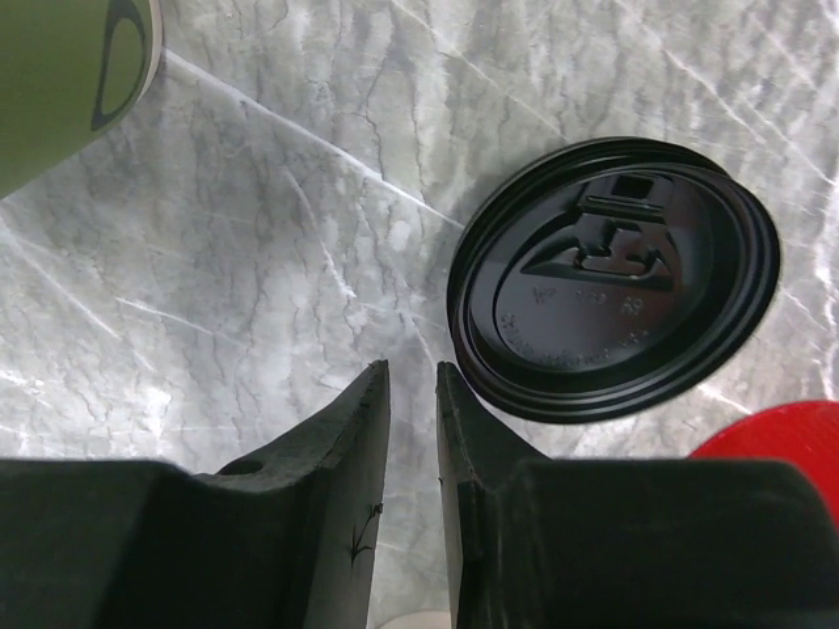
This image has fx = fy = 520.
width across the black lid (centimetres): 9.3
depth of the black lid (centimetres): 15.3
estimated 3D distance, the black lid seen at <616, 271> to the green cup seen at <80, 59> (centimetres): 13.6
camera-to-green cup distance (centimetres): 8.5
